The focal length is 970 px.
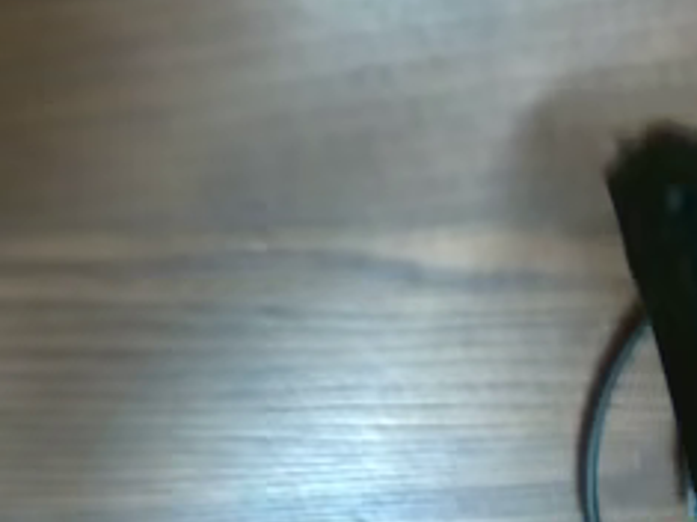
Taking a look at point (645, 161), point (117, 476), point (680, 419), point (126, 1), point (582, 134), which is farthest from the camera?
point (117, 476)

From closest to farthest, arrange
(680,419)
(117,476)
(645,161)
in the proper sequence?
(680,419) < (645,161) < (117,476)

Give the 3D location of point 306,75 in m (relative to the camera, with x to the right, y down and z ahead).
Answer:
(-0.009, -0.041, 0.211)

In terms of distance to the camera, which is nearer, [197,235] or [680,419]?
[680,419]

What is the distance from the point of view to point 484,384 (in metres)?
0.243

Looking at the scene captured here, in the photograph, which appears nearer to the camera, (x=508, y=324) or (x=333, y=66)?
(x=333, y=66)

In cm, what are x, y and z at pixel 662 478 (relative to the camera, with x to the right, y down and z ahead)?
(8.5, 5.9, 26.0)

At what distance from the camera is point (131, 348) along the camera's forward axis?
23.0cm

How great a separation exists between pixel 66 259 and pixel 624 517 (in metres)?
0.162

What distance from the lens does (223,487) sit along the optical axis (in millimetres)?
247

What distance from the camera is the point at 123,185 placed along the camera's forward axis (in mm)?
216

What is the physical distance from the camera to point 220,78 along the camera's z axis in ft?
0.687

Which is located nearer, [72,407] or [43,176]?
[43,176]

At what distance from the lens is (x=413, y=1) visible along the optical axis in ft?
0.681

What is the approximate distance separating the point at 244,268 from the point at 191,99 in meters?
0.041

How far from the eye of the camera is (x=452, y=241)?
0.750ft

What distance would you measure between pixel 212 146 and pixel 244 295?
3.6 cm

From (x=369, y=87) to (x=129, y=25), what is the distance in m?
0.053

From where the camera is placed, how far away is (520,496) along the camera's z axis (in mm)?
257

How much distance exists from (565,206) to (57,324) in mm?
122

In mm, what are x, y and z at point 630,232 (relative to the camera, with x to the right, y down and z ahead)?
(52, -5, 178)

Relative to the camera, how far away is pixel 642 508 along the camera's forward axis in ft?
0.862

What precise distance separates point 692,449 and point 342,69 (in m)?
0.109
